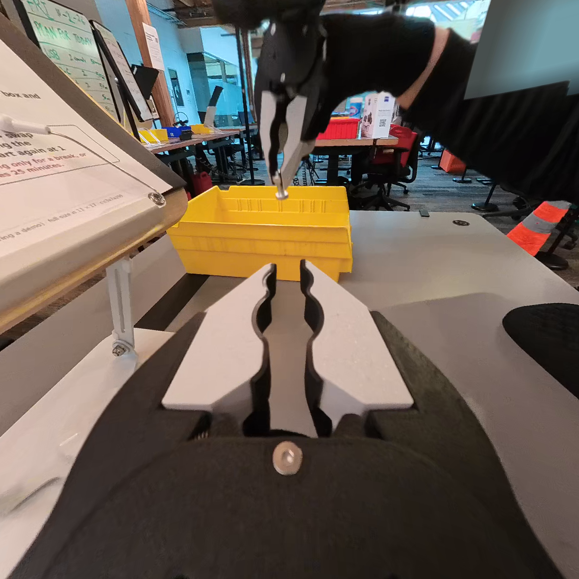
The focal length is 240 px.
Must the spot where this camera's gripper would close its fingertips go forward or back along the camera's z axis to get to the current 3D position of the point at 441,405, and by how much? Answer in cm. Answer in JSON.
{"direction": "back", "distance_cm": 8.9}

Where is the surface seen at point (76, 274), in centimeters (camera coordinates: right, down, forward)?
(-12.2, -0.9, 13.9)

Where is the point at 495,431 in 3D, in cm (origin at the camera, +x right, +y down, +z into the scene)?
(17.7, 12.3, 20.9)

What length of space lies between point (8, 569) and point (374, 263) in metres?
0.491

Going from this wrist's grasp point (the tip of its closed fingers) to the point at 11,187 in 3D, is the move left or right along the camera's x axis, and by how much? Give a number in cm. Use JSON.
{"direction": "left", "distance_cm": 15.7}

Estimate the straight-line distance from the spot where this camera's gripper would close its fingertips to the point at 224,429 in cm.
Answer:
10.7

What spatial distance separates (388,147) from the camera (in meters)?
1.550

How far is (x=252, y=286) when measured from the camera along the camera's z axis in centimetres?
11.0

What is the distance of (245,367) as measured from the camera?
7.2cm

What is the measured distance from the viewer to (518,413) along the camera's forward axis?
0.220m

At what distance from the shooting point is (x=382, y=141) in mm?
1463

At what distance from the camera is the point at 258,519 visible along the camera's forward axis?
0.136ft

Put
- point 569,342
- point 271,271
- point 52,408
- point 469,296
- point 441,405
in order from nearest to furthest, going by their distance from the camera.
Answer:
point 441,405 < point 271,271 < point 52,408 < point 569,342 < point 469,296

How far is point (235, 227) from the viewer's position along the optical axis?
1.142ft

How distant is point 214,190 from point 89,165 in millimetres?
356

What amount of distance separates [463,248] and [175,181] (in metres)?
0.511

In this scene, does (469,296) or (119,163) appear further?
(469,296)

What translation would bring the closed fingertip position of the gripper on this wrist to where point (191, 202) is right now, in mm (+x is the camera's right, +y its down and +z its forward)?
(-177, -142, 290)

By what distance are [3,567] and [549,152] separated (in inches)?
23.01

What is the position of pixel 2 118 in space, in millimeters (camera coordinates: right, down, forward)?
(-176, -105, 149)

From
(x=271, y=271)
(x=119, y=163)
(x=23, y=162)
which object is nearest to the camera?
(x=271, y=271)

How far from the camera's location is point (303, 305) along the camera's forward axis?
13.89 inches

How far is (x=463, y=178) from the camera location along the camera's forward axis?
12.215ft

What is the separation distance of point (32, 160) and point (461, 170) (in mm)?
5353

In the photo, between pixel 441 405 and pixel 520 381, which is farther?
pixel 520 381

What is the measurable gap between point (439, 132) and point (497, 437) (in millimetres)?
335

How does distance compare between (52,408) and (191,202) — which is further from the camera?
(191,202)
